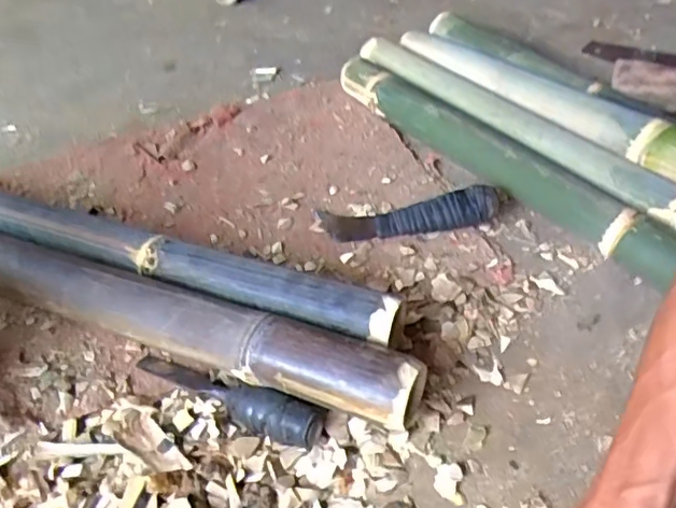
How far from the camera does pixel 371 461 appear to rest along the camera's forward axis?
503 millimetres

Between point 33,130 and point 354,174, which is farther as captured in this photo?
point 33,130

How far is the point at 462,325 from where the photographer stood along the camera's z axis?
58.9 cm

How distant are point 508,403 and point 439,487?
100mm

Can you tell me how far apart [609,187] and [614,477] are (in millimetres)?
379

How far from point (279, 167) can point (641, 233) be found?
436 mm

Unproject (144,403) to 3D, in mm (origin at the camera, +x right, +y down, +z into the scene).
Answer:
(-176, 135, 559)

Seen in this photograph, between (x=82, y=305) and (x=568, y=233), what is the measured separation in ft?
1.651

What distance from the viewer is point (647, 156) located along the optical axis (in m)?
0.648

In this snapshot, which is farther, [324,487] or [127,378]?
[127,378]

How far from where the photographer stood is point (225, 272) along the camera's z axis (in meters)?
0.591

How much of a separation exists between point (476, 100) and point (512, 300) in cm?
29.0

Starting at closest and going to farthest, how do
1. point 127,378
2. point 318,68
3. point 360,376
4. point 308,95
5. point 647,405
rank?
point 647,405 < point 360,376 < point 127,378 < point 308,95 < point 318,68

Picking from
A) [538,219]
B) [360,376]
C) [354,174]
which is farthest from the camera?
[354,174]

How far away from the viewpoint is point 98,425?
0.547 meters

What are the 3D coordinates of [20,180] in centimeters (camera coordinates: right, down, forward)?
(-43.2, -10.1, 83.9)

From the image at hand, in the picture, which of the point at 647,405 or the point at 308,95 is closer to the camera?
the point at 647,405

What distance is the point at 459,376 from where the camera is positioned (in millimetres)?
559

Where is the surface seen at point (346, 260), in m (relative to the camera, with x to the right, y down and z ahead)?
(0.009, 0.008, 0.667)

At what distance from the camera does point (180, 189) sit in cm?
78.5

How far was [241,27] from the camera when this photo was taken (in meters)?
1.108

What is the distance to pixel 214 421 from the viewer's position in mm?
530

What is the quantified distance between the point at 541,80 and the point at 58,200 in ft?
2.058
